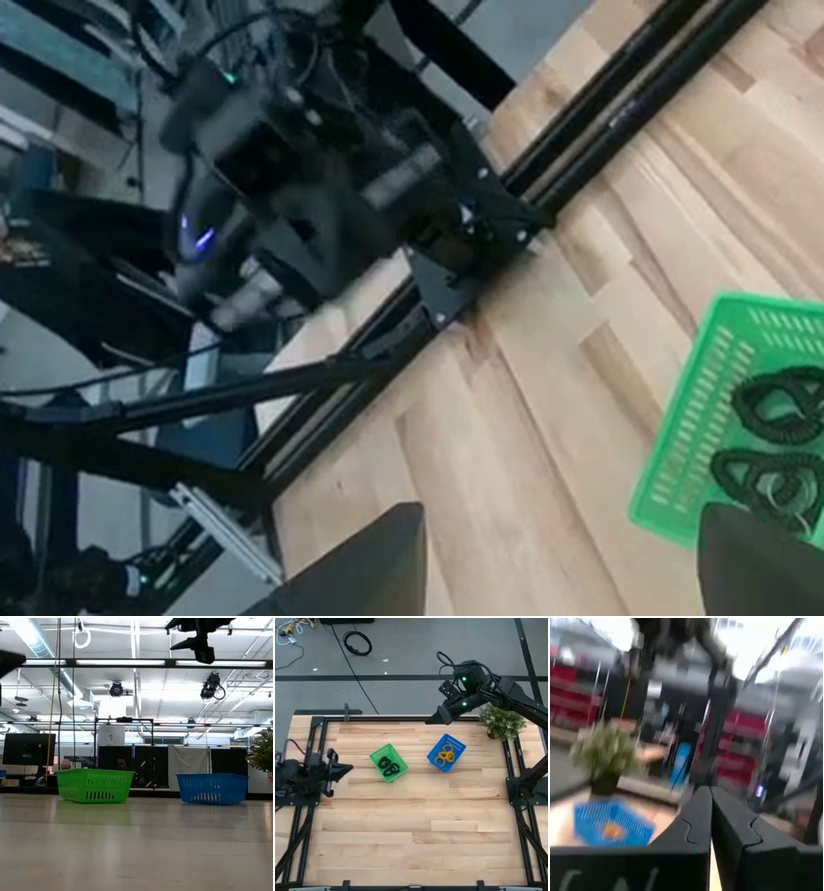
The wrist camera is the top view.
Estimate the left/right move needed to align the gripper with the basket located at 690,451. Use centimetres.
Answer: right: 11.0
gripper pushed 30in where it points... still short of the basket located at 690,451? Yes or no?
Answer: No.
